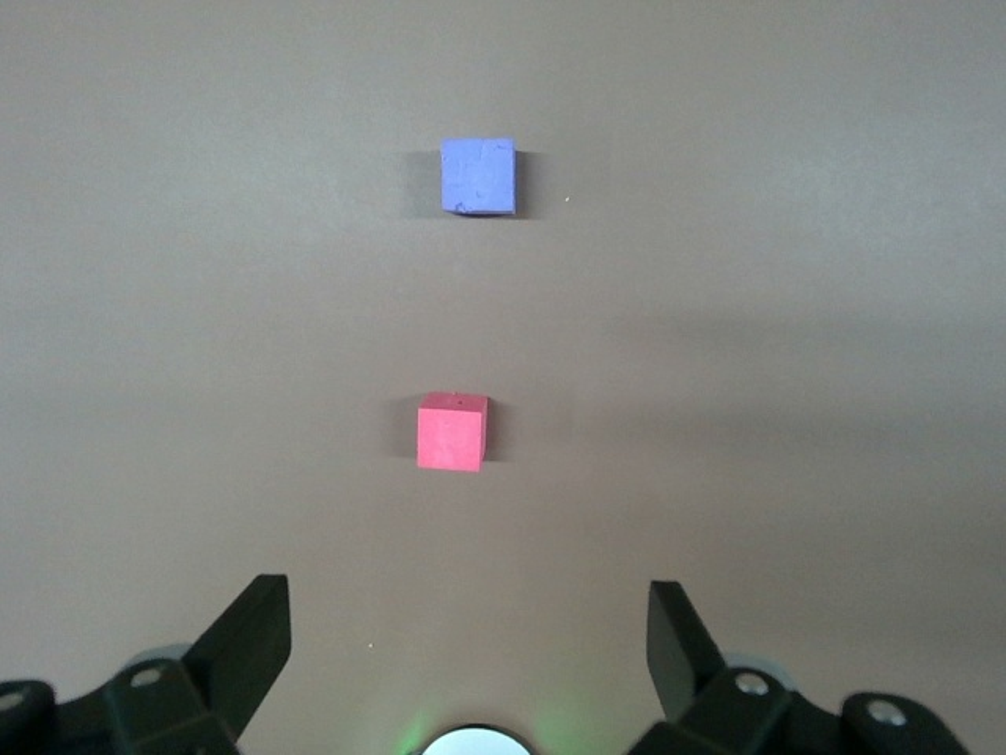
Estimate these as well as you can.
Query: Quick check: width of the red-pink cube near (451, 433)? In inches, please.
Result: 2.6 inches
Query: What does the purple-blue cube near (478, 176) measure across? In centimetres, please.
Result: 6.6 centimetres
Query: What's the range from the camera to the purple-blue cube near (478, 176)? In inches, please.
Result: 20.4 inches
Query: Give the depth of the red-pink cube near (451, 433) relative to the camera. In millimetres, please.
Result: 571 millimetres
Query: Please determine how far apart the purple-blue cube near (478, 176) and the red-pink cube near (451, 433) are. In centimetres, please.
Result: 23.0 centimetres
